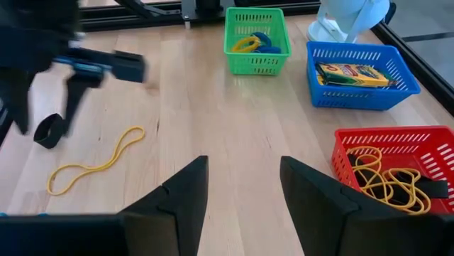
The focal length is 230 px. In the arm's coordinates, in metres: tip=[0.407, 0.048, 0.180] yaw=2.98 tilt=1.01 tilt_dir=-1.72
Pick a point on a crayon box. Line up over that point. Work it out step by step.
Crayon box: at (355, 74)
Where the gripper would land: (237, 245)
Gap right in the image ≈ 0.203 m
Gap up in the image ≈ 0.249 m
Image right, in the arm's axes = (cos(yaw), sin(yaw)) = (cos(2.98), sin(2.98)) = (-0.987, 0.161)
Image up, in the arm's axes = (-sin(yaw), cos(yaw)) = (-0.161, -0.987)
Move = gap right × image right + gap up × image up = 0.203 × (-0.987, 0.161) + 0.249 × (-0.161, -0.987) = (-0.240, -0.213) m
Goal = tip + move = (0.407, 0.048) + (-0.240, -0.213) = (0.167, -0.165) m
Length of the move = √((-0.240)² + (-0.213)²) = 0.321 m
Lined up to begin with (within 0.02 m)? 0.321 ≥ 0.02, so no
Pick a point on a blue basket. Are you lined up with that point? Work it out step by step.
Blue basket: at (326, 89)
Where the gripper would land: (237, 245)
Gap right in the image ≈ 0.137 m
Gap up in the image ≈ 0.202 m
Image right, in the arm's axes = (cos(yaw), sin(yaw)) = (cos(2.98), sin(2.98)) = (-0.987, 0.161)
Image up, in the arm's axes = (-sin(yaw), cos(yaw)) = (-0.161, -0.987)
Move = gap right × image right + gap up × image up = 0.137 × (-0.987, 0.161) + 0.202 × (-0.161, -0.987) = (-0.168, -0.177) m
Goal = tip + move = (0.407, 0.048) + (-0.168, -0.177) = (0.239, -0.129) m
Length of the move = √((-0.168)² + (-0.177)²) = 0.244 m
Lined up (within 0.02 m)? 0.244 ≥ 0.02, so no
